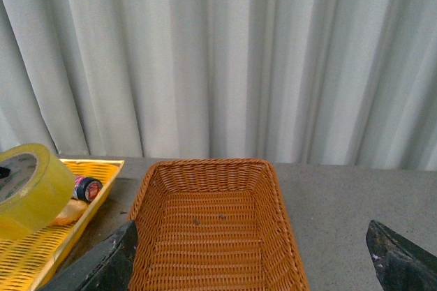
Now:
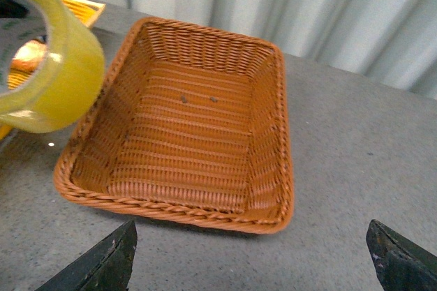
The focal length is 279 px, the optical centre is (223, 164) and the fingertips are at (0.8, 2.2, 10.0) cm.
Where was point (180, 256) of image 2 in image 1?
out of view
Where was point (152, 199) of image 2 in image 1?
out of view
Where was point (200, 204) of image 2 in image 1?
out of view
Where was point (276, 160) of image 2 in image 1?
[286, 261]
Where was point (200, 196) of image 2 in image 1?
out of view
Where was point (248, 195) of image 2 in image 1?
out of view
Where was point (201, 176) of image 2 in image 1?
[222, 290]
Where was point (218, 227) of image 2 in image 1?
out of view
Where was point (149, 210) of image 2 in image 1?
out of view
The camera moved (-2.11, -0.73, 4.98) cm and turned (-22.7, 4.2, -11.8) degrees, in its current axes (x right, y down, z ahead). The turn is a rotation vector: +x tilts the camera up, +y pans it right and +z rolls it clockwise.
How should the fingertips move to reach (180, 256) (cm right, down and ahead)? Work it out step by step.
Same point in image 1: out of view, so can't triangulate
Estimated depth ≈ 29.9 cm
Right of the camera = (x - centre x) * depth / focal length = (180 - 223) * 29.9 / 279 = -4.6 cm
Down from the camera = (y - centre y) * depth / focal length = (256 - 164) * 29.9 / 279 = 9.9 cm
Offset = (right, down, depth) - fingertips = (-4.6, 9.9, 29.9) - (0.8, 2.2, 10.0) = (-5.4, 7.7, 19.9) cm
Between the fingers? no
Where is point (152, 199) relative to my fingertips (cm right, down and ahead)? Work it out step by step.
Same point in image 1: out of view, so can't triangulate
Estimated depth ≈ 31.9 cm
Right of the camera = (x - centre x) * depth / focal length = (152 - 223) * 31.9 / 279 = -8.1 cm
Down from the camera = (y - centre y) * depth / focal length = (199 - 164) * 31.9 / 279 = 4.0 cm
Offset = (right, down, depth) - fingertips = (-8.1, 4.0, 31.9) - (0.8, 2.2, 10.0) = (-8.9, 1.8, 21.9) cm
Between the fingers? no
